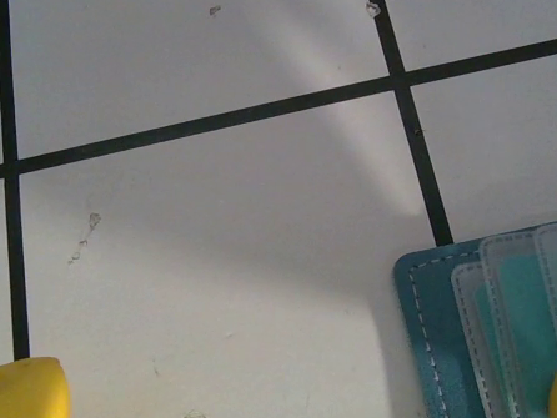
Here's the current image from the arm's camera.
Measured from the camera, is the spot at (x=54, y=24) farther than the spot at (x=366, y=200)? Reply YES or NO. YES.
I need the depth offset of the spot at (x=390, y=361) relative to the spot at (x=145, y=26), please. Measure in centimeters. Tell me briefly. Roughly -2.7 centimeters.
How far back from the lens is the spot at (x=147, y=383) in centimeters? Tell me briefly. 11.1 centimeters from the camera.
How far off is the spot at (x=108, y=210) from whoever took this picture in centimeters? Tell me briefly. Depth: 12.1 centimeters.
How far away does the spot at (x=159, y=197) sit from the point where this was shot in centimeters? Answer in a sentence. It's about 12.0 centimeters away.
